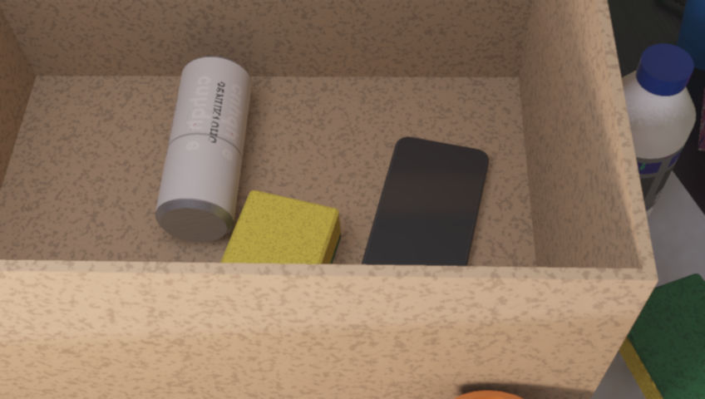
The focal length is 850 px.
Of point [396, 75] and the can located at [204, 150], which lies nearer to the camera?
the can located at [204, 150]
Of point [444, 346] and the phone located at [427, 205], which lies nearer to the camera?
point [444, 346]
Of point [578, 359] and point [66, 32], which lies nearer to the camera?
point [578, 359]
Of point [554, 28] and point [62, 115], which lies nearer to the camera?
point [554, 28]
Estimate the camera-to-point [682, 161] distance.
around 62.7 centimeters
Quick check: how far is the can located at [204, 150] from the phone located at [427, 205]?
around 16.0 centimeters
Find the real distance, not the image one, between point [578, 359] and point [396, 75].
around 33.5 centimeters
